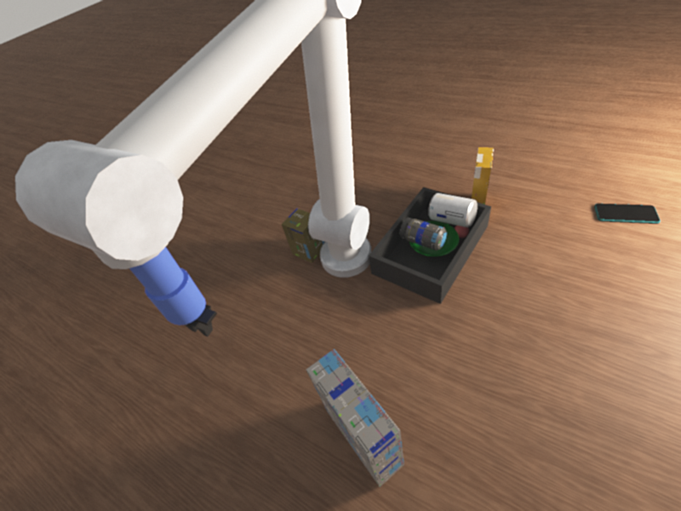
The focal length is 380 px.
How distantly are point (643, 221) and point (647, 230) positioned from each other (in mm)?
27

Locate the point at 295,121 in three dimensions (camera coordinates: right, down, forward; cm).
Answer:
(-19.3, -57.8, 163.2)

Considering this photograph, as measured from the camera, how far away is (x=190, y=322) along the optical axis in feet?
1.79

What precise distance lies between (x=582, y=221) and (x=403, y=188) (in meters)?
0.51

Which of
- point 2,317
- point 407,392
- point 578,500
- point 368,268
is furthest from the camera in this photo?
point 2,317

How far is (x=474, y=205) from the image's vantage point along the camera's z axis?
3.250ft

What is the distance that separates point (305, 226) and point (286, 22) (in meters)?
0.52

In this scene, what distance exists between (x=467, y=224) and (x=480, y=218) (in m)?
0.04

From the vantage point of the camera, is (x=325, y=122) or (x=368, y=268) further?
(x=368, y=268)

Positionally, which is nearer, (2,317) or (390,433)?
(390,433)

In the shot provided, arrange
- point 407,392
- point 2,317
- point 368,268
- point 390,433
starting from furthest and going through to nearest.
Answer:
point 2,317
point 368,268
point 407,392
point 390,433

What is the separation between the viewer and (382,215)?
3.818ft

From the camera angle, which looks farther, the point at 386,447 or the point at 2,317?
the point at 2,317

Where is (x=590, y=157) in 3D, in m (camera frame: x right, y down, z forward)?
(0.785, -0.306, 1.188)

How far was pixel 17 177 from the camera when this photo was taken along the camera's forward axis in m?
0.39

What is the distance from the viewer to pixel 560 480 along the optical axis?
0.66 m

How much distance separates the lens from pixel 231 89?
48.3cm

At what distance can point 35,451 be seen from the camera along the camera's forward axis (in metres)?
0.84

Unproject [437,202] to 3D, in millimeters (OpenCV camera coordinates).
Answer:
(259, -143, 1013)

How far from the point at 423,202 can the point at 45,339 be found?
113.2 cm

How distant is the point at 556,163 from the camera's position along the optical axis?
1195 millimetres

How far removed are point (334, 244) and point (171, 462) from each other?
59.5 centimetres

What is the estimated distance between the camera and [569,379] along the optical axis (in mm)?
764
